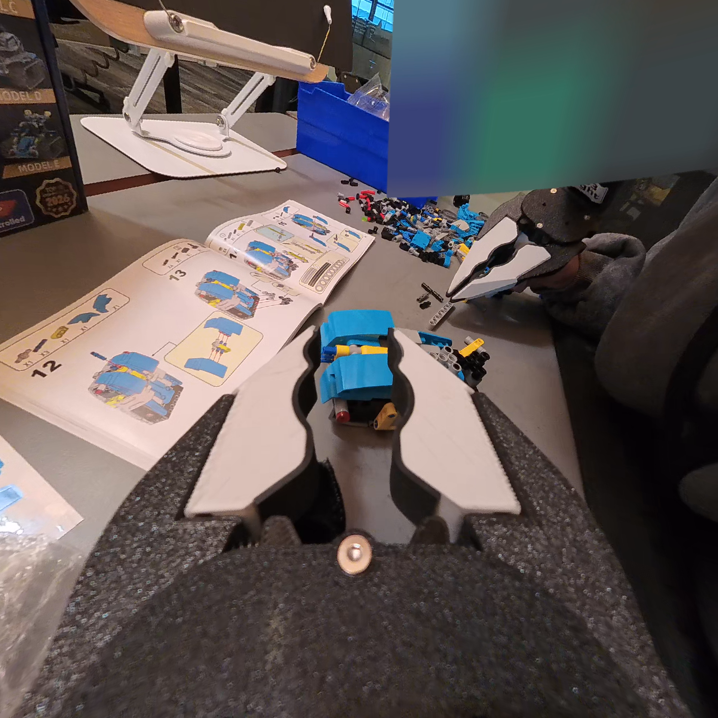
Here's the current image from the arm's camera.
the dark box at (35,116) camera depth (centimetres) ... 20.4
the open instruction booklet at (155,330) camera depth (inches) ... 7.8
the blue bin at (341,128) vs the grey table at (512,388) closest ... grey table
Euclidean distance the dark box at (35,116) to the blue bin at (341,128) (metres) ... 0.435
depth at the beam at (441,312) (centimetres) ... 33.5
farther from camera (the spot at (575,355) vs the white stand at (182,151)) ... white stand at (182,151)
